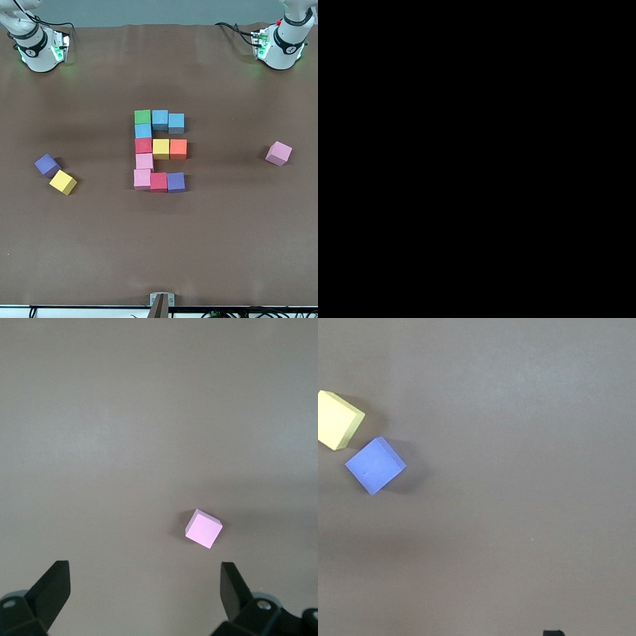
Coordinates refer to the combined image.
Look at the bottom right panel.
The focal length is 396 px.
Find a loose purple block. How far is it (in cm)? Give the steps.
Position in the image: (374, 466)
Edges: (361, 449), (389, 482)
Apparent size = sqrt((389 - 361)^2 + (482 - 449)^2) = 43 px
Physical size: about 6.1 cm
Distance = focal length * physical size / apparent size = 396 * 6.1 / 43 = 56.2 cm
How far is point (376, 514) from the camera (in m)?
0.64
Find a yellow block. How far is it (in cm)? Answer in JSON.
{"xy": [331, 418], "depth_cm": 55.4}
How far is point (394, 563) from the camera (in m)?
0.66
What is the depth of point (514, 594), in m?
0.67
